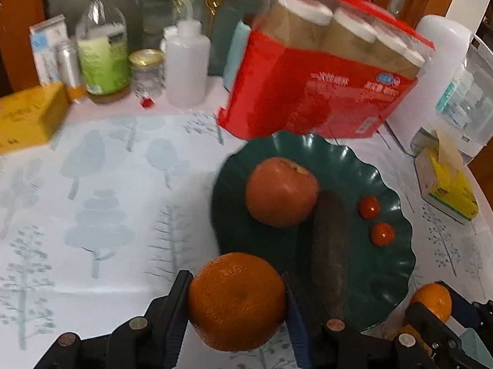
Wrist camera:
- Scanning the photo from top to bottom, which of the apple or the small orange seen at (x=235, y=295) would you reach last?
- The small orange.
- Which wording, farther from or closer to, turns 'the small orange seen at (x=235, y=295) is ___ the lens than the apple' into a correct statement?
- Closer to.
- If a cord tied at the lens exactly reached the small orange seen at (x=235, y=295), would it be too short for the apple?
- Yes.
